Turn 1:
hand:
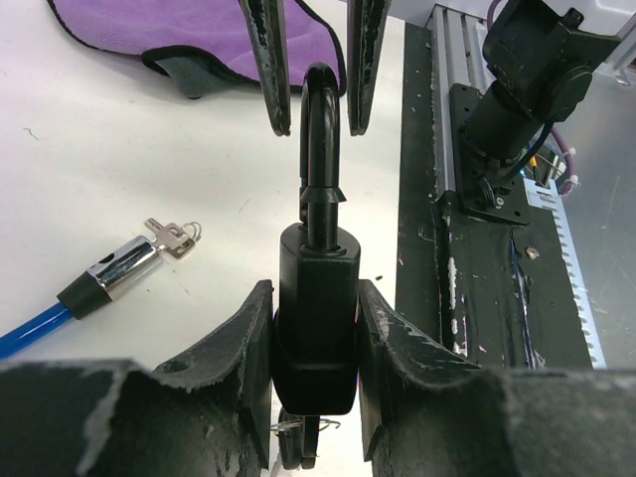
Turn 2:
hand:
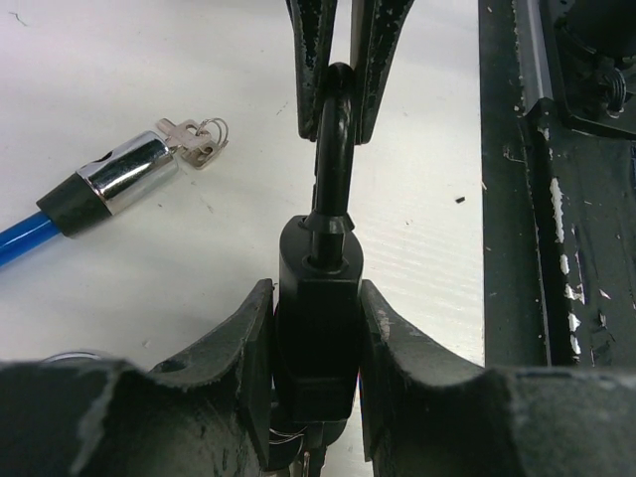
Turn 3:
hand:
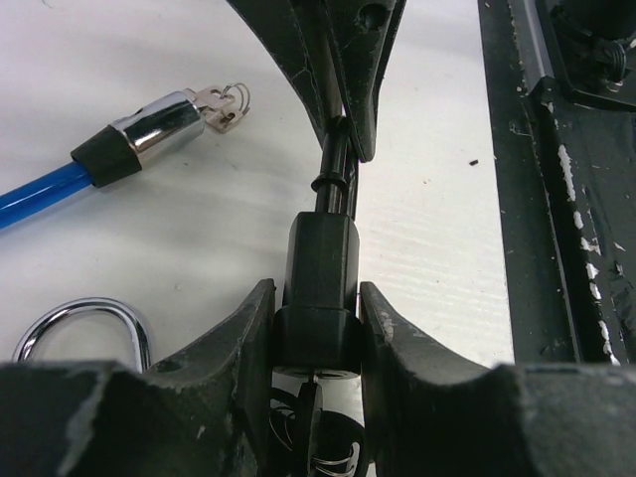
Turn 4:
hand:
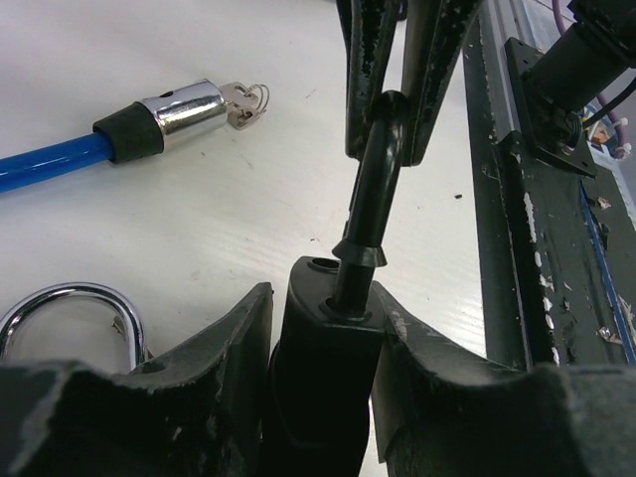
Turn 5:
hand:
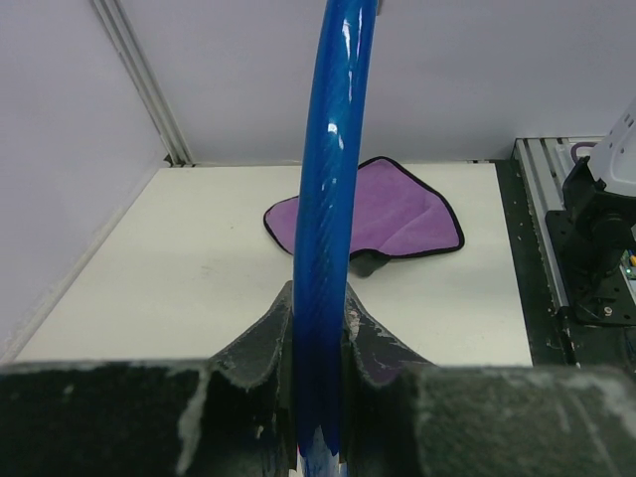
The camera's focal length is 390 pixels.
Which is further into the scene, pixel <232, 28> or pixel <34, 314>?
pixel <232, 28>

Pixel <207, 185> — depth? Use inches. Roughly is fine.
31

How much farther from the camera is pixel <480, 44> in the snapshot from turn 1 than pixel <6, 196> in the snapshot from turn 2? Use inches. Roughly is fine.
14

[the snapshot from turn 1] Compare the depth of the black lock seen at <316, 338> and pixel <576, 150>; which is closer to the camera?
black lock seen at <316, 338>

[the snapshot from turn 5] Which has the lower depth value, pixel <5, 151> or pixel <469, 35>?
pixel <5, 151>

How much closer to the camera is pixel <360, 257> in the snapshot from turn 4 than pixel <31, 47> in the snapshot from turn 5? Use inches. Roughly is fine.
19

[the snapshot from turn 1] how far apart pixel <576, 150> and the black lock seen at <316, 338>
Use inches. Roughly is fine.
19

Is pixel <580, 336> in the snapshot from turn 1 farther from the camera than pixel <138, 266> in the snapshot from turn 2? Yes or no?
yes

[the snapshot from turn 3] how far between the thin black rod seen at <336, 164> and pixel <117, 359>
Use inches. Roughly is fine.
4

